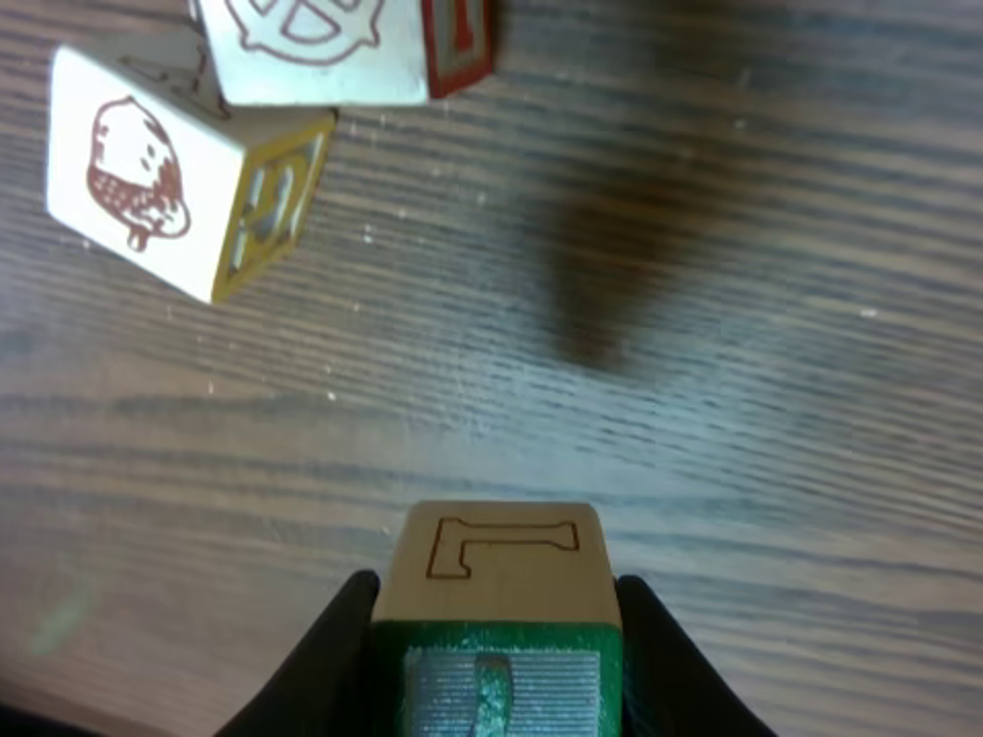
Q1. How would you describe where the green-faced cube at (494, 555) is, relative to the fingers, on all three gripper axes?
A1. Left 0.003 metres, up 0.010 metres, back 0.001 metres.

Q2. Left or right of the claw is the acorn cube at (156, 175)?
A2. Left.

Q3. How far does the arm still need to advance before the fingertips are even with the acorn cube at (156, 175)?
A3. 0.029 metres.

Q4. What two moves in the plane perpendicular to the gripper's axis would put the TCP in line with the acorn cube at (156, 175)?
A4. Left 0.054 metres, up 0.056 metres.

